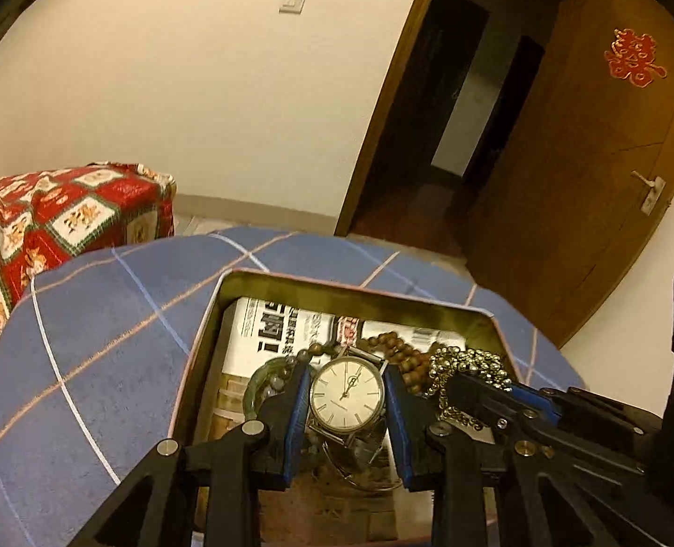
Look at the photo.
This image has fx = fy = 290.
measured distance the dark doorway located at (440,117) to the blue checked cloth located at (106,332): 120 in.
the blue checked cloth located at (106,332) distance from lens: 6 in.
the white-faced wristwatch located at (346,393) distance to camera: 4 in.
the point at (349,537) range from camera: 4 in.
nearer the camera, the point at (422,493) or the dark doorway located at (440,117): The point at (422,493).
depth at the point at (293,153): 46 in.
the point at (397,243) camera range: 61 in.
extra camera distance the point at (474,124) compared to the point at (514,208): 49 in.
